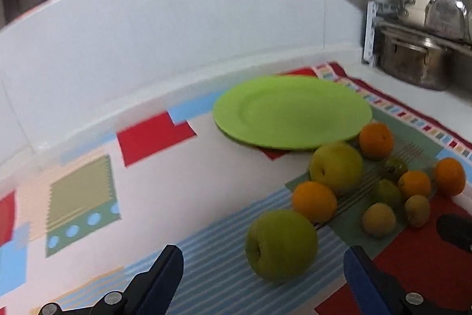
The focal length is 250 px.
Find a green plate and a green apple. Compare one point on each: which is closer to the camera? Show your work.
Green plate: at (265, 111), depth: about 34.3 cm
Green apple: at (280, 240), depth: about 14.5 cm
Depths: 14.5 < 34.3
Answer: green apple
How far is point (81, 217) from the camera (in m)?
0.221
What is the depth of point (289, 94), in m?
0.381
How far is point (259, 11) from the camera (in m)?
0.356
